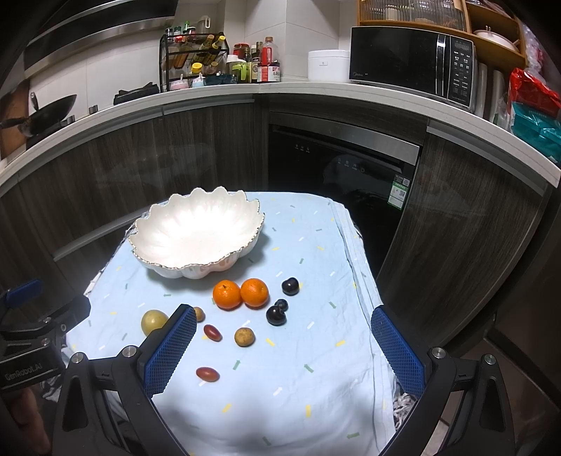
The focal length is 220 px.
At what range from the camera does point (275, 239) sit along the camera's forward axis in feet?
1.520

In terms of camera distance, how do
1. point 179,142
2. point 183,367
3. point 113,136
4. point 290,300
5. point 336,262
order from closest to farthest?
point 183,367, point 290,300, point 336,262, point 113,136, point 179,142

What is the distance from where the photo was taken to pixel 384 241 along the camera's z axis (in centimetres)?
57.0

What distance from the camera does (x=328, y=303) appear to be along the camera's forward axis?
33.0cm

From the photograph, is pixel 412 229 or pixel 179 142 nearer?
pixel 412 229

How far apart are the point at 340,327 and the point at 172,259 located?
33.8 centimetres

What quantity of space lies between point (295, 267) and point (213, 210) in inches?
10.08

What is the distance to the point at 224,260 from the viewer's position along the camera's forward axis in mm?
329

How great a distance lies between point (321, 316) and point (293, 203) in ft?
1.144

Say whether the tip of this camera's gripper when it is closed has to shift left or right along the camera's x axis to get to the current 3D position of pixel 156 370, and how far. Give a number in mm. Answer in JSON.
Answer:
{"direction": "left", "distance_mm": 50}

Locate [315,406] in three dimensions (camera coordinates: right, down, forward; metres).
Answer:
(0.039, 0.196, 0.201)

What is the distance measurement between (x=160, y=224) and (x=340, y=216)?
433 mm

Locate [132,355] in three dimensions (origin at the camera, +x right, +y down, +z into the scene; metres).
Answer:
(-0.058, 0.044, 0.060)

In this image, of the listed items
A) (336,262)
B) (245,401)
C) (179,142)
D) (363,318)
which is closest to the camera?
(245,401)

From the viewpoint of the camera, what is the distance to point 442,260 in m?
0.426

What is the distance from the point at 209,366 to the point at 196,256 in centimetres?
22.9

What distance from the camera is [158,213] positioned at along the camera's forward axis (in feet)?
1.473

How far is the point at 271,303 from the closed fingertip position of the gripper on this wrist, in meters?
0.215

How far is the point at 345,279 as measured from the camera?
36.9cm

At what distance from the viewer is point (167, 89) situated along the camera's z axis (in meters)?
0.684

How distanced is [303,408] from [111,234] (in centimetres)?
80.0

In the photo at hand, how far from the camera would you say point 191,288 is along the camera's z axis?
35.2 cm

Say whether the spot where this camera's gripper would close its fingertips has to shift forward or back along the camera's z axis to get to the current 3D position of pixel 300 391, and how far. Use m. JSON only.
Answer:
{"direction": "forward", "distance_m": 0.089}

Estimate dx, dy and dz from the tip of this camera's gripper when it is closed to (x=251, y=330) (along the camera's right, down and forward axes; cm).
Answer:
(-4.4, 8.6, 14.9)

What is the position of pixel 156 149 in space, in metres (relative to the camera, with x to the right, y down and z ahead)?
(-0.423, -0.310, 0.586)

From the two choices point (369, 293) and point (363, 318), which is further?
point (369, 293)

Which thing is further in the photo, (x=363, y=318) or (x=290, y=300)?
(x=290, y=300)
